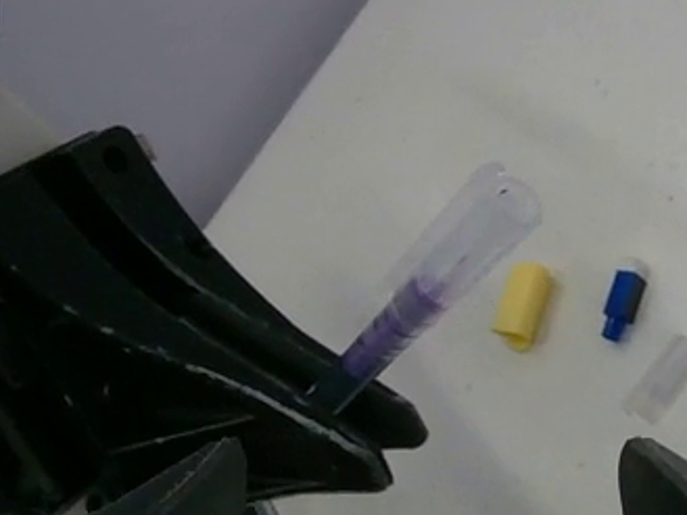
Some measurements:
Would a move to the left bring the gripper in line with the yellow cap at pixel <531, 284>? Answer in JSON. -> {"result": false}
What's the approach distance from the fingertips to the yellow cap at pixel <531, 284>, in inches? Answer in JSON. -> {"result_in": 8.1}
